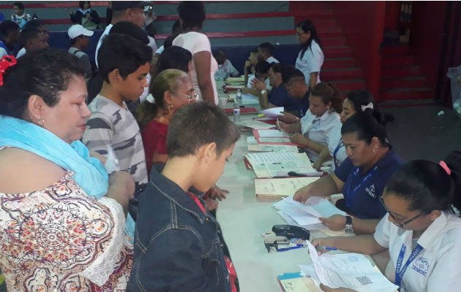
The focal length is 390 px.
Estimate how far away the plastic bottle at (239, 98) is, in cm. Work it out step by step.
Edges: (238, 88), (239, 106)
True size across the line of sight ≈ 20.1 cm
Size in the image = √((239 - 238)² + (106 - 88)²) = 18 px
Depth = focal length × true size / size in the image = 390 × 20.1 / 18 = 435.5 cm
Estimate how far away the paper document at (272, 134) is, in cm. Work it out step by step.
Edges: (257, 133), (286, 134)
True size across the line of sight ≈ 22.8 cm
Size in the image = √((286 - 257)² + (134 - 133)²) = 29 px
Depth = focal length × true size / size in the image = 390 × 22.8 / 29 = 306.6 cm
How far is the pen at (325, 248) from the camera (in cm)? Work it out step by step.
Edges: (316, 248), (337, 248)
True size across the line of sight ≈ 8.7 cm
Size in the image = 337 - 316 = 21 px
Depth = focal length × true size / size in the image = 390 × 8.7 / 21 = 161.6 cm
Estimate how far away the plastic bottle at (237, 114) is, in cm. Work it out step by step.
Edges: (236, 102), (236, 123)
True size across the line of sight ≈ 19.7 cm
Size in the image = 123 - 102 = 21 px
Depth = focal length × true size / size in the image = 390 × 19.7 / 21 = 365.9 cm
